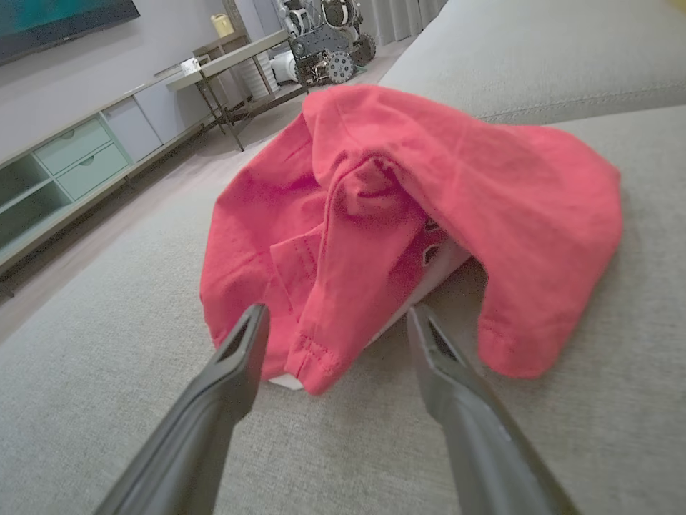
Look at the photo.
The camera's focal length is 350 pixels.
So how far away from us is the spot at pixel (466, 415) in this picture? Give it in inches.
The depth is 2.8 inches.
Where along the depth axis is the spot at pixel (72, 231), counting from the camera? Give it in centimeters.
Depth: 208.0 centimeters.
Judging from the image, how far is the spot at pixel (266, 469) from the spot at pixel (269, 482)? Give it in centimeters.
Somewhere around 0.6 centimeters.
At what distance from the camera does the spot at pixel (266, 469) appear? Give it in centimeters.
Somewhere near 16.2 centimeters.
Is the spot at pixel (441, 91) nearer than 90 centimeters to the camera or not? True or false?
True.
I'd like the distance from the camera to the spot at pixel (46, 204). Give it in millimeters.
1799 millimeters or so.
